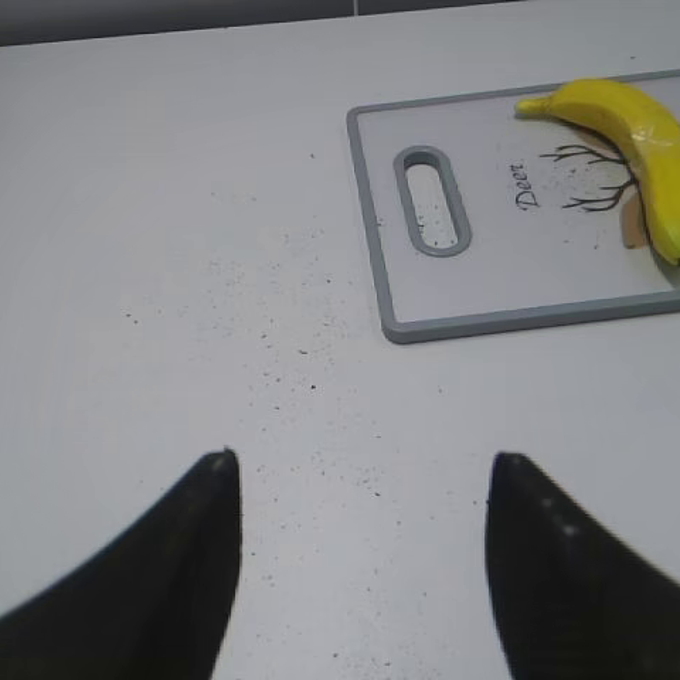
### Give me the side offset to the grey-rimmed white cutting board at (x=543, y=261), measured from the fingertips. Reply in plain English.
For the grey-rimmed white cutting board: 4.5 inches to the right.

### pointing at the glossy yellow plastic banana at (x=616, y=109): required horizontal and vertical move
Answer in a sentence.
That's 7.0 inches to the right and 1.5 inches up.

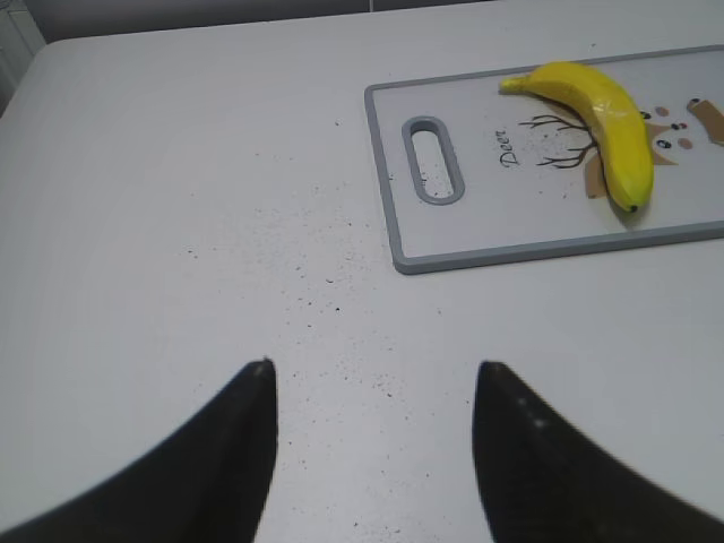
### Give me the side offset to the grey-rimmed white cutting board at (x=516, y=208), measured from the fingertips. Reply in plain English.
For the grey-rimmed white cutting board: 4.5 inches to the right.

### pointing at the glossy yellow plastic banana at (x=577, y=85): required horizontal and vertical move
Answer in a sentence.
That's 7.0 inches to the right and 1.6 inches up.

